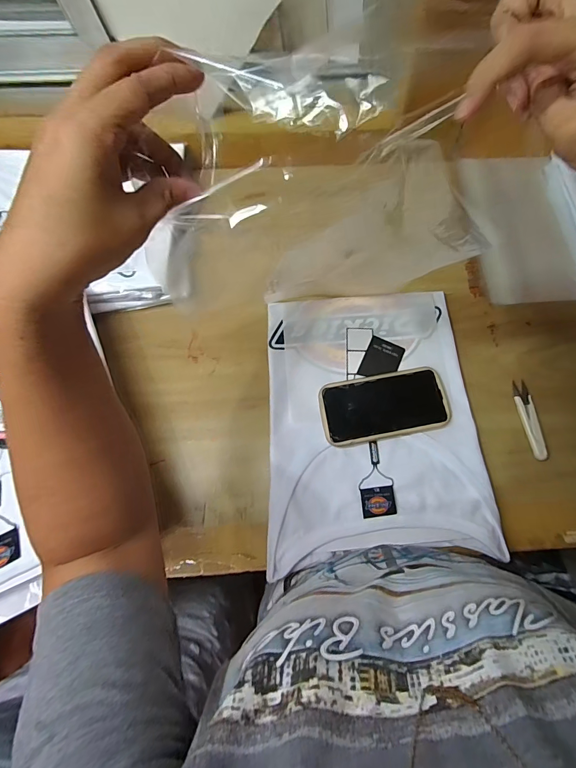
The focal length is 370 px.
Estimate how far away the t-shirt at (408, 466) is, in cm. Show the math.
Opposite edges: (388, 295), (388, 545)
True size ≈ 32.3 cm
Apparent size = 545 − 295 = 250 px
Distance = focal length × true size / apparent size = 370 × 32.3 / 250 = 47.8 cm
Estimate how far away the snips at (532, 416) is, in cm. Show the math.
Opposite edges: (517, 382), (543, 461)
True size ≈ 11.0 cm
Apparent size = √((543 − 517)² + (461 − 382)²) = 83 px
Distance = focal length × true size / apparent size = 370 × 11.0 / 83 = 49.0 cm
